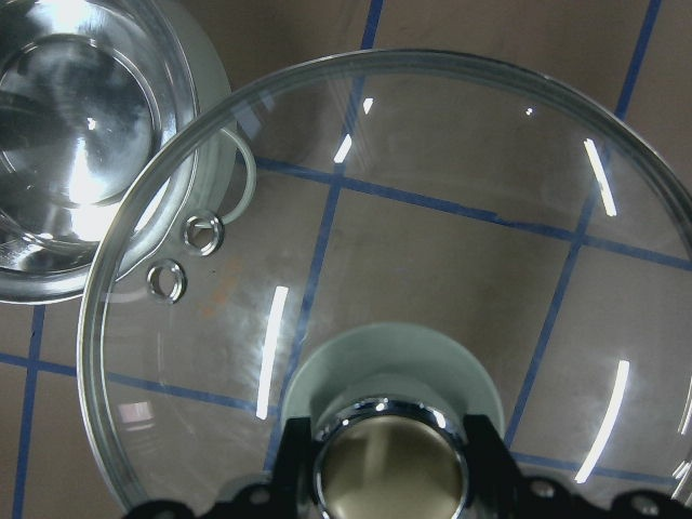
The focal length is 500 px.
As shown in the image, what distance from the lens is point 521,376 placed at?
1.646ft

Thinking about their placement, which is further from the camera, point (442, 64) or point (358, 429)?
point (442, 64)

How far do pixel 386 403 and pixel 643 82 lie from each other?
1.470 feet

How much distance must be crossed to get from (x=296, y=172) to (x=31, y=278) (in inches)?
8.14

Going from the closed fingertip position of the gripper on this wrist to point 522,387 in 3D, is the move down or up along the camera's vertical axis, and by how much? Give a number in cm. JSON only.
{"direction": "down", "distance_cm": 7.3}

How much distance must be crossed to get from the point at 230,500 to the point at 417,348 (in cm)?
6.7

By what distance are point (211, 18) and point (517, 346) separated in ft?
1.345

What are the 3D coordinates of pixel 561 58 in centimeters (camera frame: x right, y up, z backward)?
(18.5, 17.5, -44.1)

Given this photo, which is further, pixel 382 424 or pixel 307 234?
pixel 307 234

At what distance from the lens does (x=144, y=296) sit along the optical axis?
21.8 centimetres

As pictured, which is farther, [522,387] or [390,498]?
[522,387]

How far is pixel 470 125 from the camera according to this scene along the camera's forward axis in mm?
393

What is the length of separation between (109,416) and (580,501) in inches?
6.66

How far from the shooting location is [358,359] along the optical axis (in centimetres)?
15.2

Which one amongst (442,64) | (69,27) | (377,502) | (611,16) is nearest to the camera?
(377,502)

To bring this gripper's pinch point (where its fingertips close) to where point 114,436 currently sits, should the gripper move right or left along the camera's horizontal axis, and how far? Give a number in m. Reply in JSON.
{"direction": "left", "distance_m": 0.104}

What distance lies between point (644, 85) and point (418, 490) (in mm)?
457

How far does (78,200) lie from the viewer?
1.341ft

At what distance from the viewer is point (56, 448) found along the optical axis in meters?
0.500

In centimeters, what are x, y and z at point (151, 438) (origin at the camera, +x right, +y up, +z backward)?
(-16.2, -14.7, -40.3)

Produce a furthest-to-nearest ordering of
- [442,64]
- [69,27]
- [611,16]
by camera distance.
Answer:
1. [611,16]
2. [69,27]
3. [442,64]

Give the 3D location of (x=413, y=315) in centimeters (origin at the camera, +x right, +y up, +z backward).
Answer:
(5.2, -5.1, -43.0)

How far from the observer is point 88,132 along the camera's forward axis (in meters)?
0.399

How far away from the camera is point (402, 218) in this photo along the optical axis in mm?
440

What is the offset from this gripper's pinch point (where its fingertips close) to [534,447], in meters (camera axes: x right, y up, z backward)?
(0.177, -0.137, -0.357)

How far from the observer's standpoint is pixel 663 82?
44.9 cm

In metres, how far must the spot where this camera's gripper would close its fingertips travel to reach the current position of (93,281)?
0.122
